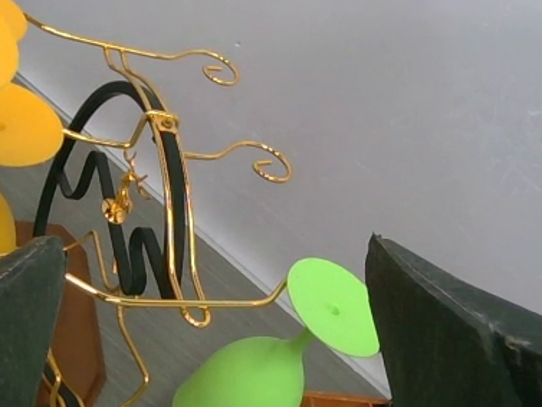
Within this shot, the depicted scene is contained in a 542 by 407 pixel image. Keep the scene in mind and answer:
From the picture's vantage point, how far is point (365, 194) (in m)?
0.67

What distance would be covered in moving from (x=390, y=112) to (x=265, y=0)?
18.2 cm

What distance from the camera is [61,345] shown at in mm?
527

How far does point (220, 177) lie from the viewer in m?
0.73

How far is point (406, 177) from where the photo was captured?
642 millimetres

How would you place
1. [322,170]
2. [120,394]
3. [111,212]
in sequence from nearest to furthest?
[111,212], [120,394], [322,170]

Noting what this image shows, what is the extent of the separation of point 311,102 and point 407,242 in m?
0.20

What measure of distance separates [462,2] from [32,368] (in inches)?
20.97

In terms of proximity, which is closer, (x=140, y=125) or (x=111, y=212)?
(x=140, y=125)

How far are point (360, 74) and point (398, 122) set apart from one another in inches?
2.64

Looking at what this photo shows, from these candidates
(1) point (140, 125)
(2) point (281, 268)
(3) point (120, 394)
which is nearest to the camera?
(1) point (140, 125)

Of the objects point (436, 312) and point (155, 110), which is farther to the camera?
point (155, 110)

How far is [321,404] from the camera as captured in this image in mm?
641

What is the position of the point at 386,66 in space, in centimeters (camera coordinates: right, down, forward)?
(11.9, -14.3, 59.5)

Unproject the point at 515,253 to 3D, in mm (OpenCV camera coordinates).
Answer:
(263, 54, 637)

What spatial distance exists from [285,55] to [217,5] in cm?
9.6

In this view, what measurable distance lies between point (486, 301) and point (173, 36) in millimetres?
623

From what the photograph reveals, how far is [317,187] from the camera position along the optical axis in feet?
2.26

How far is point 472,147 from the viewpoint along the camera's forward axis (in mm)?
602

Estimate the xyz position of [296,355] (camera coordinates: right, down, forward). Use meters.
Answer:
(0.018, 0.111, 0.420)

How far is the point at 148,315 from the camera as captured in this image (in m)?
0.62

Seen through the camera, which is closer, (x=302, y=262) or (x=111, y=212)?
(x=302, y=262)

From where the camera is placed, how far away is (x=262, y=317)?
720 millimetres
